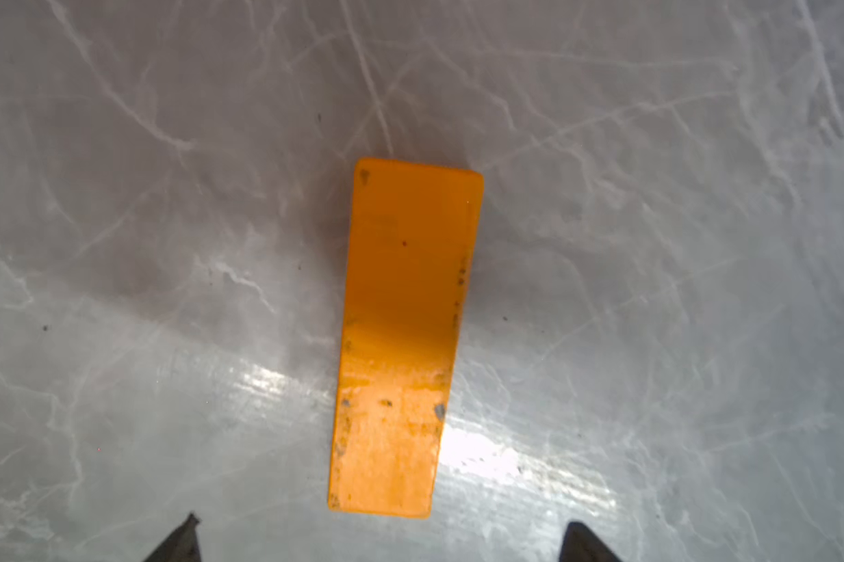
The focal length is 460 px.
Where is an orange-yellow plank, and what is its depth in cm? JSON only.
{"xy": [413, 204], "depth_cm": 10.1}
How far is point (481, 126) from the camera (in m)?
0.109
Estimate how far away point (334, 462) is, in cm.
12.0
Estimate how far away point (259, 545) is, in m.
0.147
